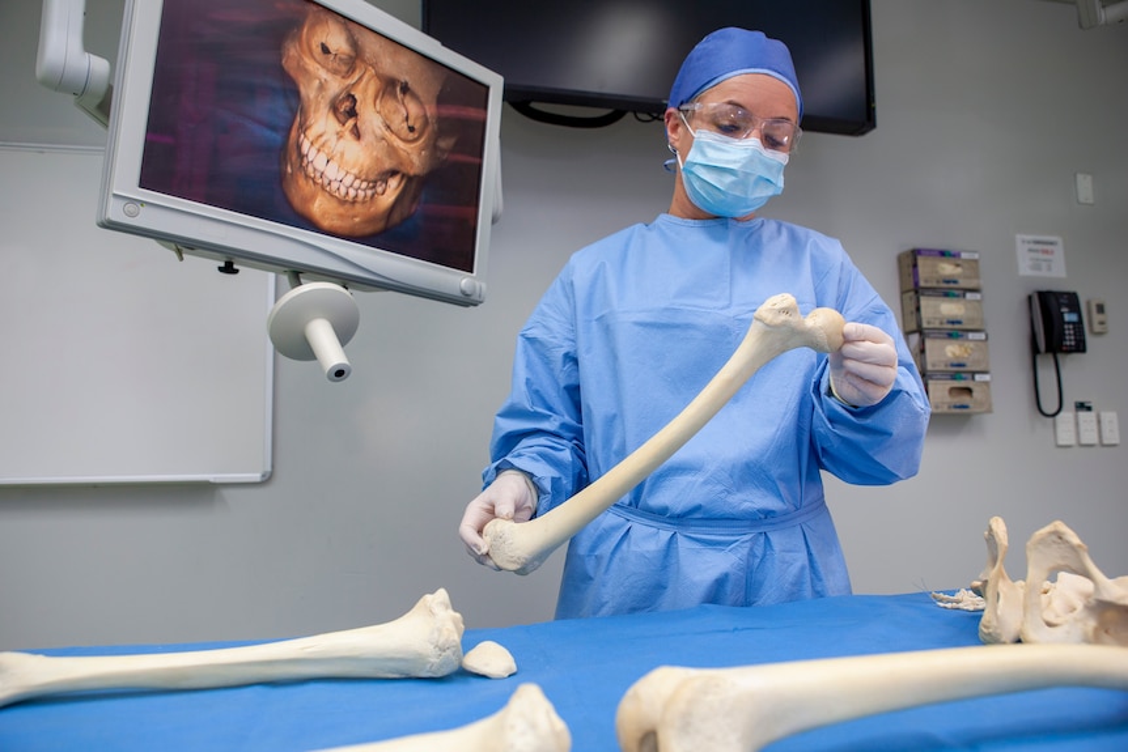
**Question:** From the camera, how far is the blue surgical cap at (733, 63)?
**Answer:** Its depth is about 127.6 cm.

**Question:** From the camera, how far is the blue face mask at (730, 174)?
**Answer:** Its depth is about 127.6 cm.

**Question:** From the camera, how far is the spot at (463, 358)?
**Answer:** Its depth is about 190.9 cm.

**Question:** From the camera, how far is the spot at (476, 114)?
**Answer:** Its depth is about 131.3 cm.

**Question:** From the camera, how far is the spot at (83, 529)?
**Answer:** Its depth is about 169.7 cm.

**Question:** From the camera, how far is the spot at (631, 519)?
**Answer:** Its depth is about 119.8 cm.

